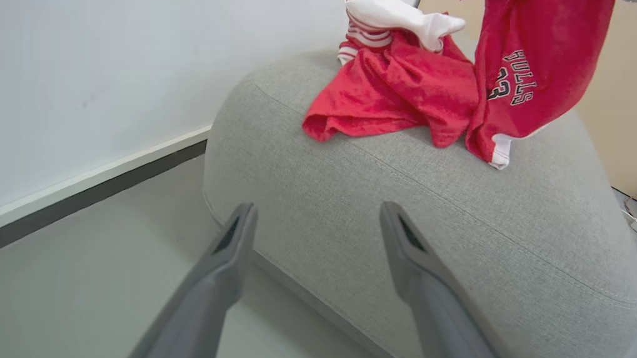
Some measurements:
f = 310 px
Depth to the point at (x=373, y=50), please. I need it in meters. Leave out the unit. 0.403
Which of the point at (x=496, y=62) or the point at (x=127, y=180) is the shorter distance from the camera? point at (x=496, y=62)
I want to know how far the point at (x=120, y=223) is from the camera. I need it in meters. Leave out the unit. 0.538
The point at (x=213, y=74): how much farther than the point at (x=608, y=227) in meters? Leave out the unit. 0.322
